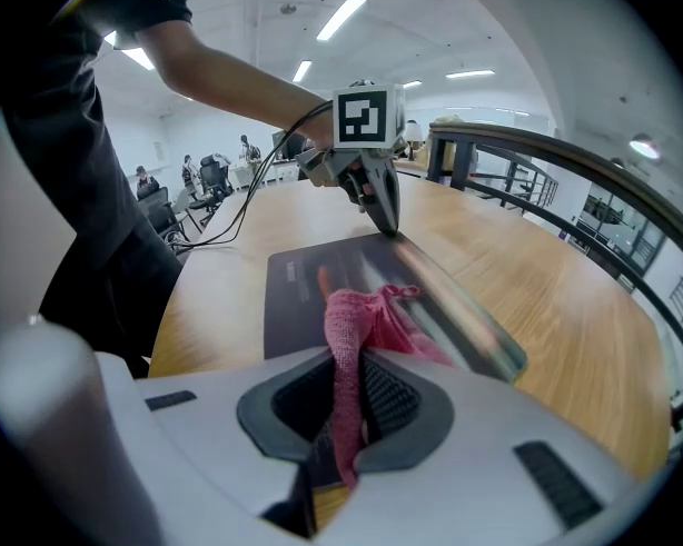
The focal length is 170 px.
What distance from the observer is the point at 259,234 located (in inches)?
11.13

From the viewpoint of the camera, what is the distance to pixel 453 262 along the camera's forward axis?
0.616 ft

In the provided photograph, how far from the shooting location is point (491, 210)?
33.3cm

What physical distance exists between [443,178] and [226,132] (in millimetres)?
4414

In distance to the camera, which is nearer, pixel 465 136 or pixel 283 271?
pixel 283 271

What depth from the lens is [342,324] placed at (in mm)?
102

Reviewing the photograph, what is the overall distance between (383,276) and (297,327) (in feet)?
0.334

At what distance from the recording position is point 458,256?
19.8 cm

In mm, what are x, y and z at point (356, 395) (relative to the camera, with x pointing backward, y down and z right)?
(-84, 70, 8)

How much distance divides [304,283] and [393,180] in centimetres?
19.4

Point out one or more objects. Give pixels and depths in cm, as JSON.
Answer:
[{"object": "cloth", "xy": [362, 326], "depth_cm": 10.3}]

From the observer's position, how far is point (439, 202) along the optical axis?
36.6 cm

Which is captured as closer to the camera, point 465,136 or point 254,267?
point 254,267

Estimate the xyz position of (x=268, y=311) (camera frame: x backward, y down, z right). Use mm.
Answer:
(-152, 37, -69)

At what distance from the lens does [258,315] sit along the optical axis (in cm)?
15.1

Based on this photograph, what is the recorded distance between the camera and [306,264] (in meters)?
0.203

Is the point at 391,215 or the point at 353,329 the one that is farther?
the point at 391,215

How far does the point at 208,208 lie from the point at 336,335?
3460mm
